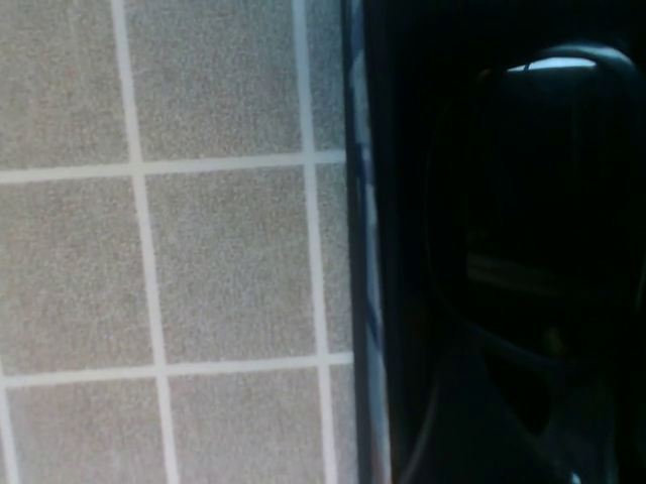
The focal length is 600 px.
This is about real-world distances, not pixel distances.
<question>how far point (33, 22) from point (88, 352)
No need to be exact.</question>
<answer>Estimated: 8 cm.</answer>
<question>Is point (88, 352) further back in the scene than point (436, 445)?</question>
<answer>Yes.</answer>
<question>What's the range from the camera to point (30, 261)? No need to be exact.</question>
<answer>15 cm or so.</answer>
<question>How far off is point (329, 467) from whoever took this picture? No need to be exact.</question>
<answer>Depth: 15 cm.</answer>
<question>Along the viewing direction, how far away is point (449, 454)? No need to be exact.</question>
<answer>About 7 cm from the camera.</answer>
<question>Estimate depth: point (35, 391). No need to be exact.</question>
<answer>I'd say 15 cm.</answer>
<question>Between point (449, 454) and point (30, 261), what's the distance? No need to be exact.</question>
<answer>11 cm or so.</answer>
